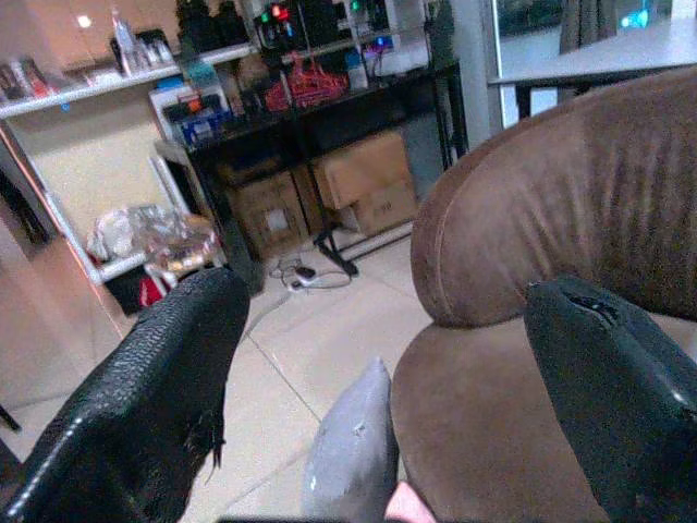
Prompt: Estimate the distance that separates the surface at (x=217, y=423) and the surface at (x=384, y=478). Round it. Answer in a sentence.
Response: distance from the surface at (x=217, y=423) to the surface at (x=384, y=478) is roughly 70 cm

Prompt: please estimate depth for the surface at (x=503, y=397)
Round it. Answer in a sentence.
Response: From the viewpoint of this photo, the surface at (x=503, y=397) is 64 cm away.

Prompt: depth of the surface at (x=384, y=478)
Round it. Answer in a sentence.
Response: Relative to the camera, the surface at (x=384, y=478) sits at a depth of 70 cm.

